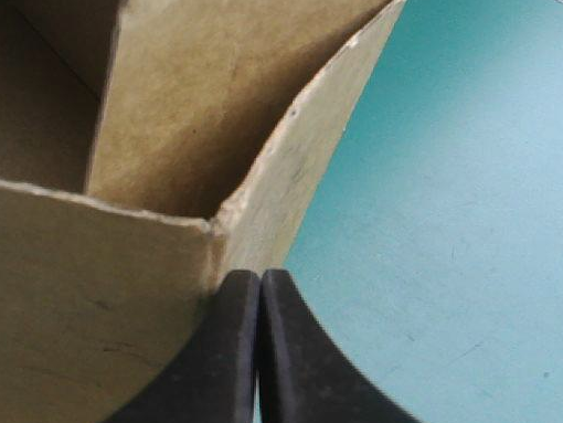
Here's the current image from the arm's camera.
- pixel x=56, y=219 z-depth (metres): 0.10
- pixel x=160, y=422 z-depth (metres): 0.07
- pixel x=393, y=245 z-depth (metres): 0.33
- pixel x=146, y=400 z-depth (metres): 0.07
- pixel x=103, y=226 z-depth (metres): 0.10
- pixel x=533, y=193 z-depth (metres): 0.38
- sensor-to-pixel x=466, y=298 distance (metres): 0.32
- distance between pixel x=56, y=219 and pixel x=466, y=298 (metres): 0.27
